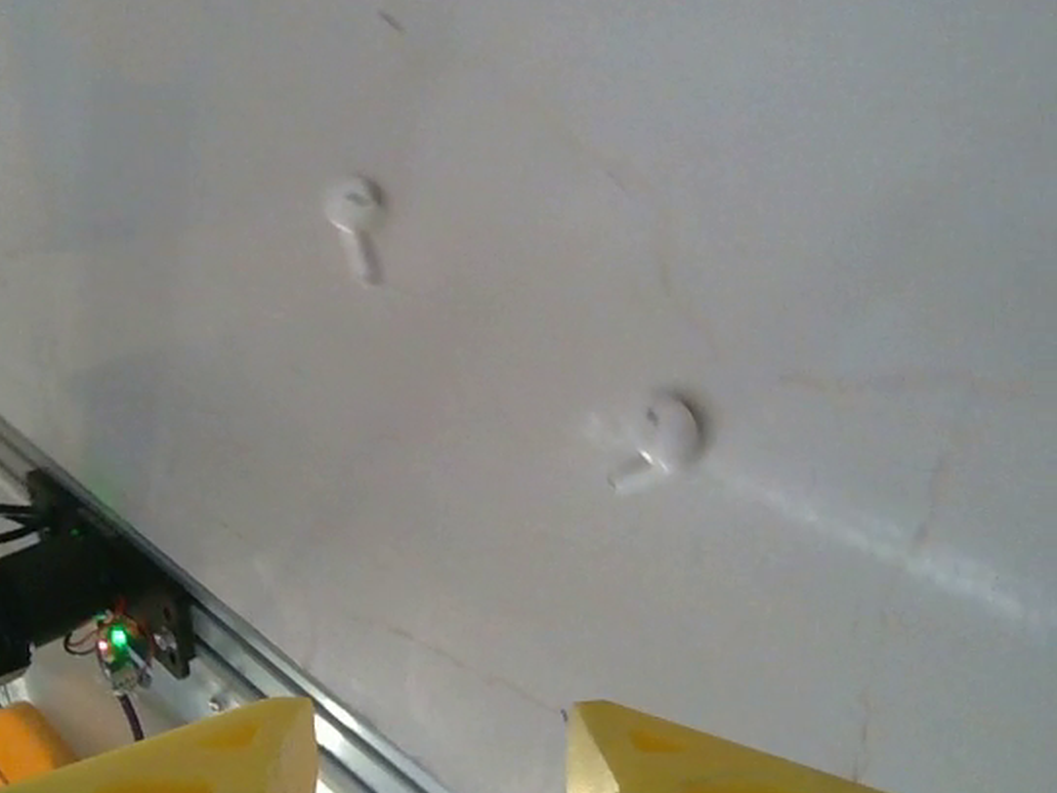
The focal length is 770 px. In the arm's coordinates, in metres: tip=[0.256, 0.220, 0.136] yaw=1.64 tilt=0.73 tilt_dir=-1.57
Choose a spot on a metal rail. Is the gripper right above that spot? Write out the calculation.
Metal rail: at (301, 674)
Where the gripper would land: (793, 444)
Gap right in the picture ≈ -0.206 m
Gap up in the picture ≈ -0.187 m
Picture right, in the arm's axes = (cos(yaw), sin(yaw)) = (cos(1.64), sin(1.64)) = (-0.069, 0.998)
Picture up, in the arm's axes = (-sin(yaw), cos(yaw)) = (-0.998, -0.069)
Move = gap right × picture right + gap up × picture up = -0.206 × (-0.069, 0.998) + (-0.187) × (-0.998, -0.069) = (0.201, -0.193) m
Goal = tip + move = (0.256, 0.220) + (0.201, -0.193) = (0.457, 0.027) m
Distance to move = √(0.201² + (-0.193)²) = 0.279 m
Lined up (within 0.02 m)? 0.279 ≥ 0.02, so no
